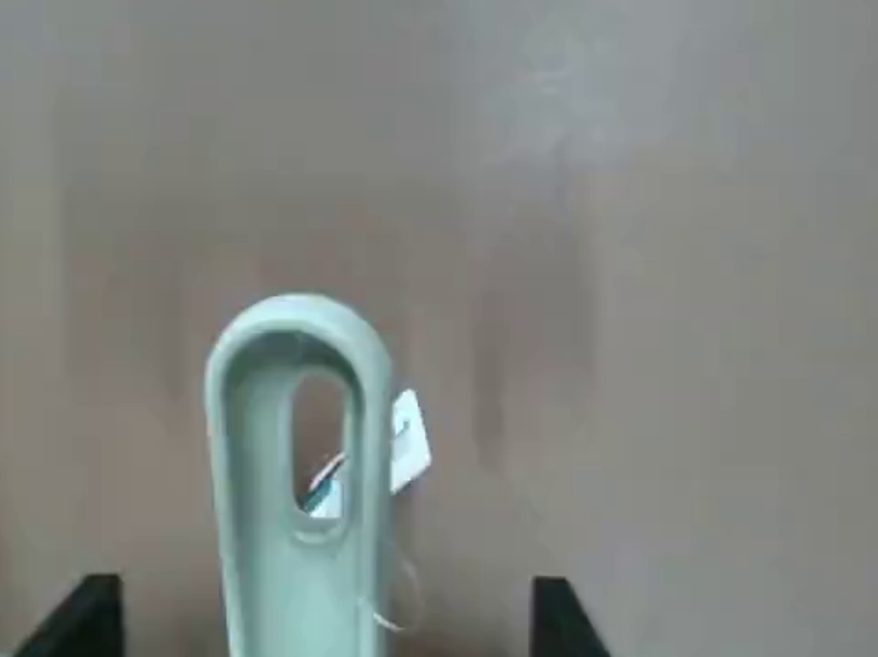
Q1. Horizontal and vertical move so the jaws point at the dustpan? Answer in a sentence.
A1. Correction is 6mm left and 2mm up.

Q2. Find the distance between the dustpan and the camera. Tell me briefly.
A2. Close to 157mm.

